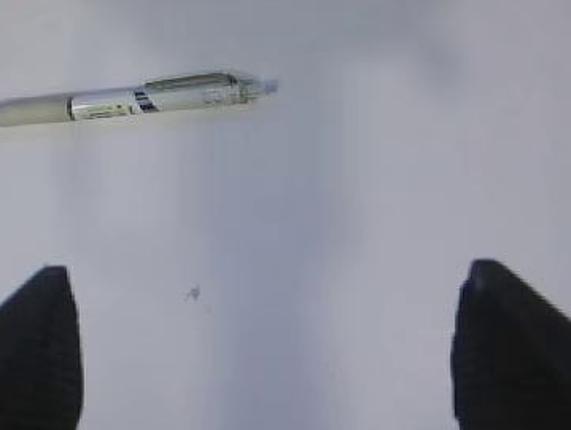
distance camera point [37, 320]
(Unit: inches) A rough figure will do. 4 inches
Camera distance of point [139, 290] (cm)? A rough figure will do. 38 centimeters
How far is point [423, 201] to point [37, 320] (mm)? 275 millimeters
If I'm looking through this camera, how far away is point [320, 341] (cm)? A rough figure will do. 37 centimeters
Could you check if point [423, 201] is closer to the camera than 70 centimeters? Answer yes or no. yes
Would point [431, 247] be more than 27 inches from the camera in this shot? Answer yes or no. no
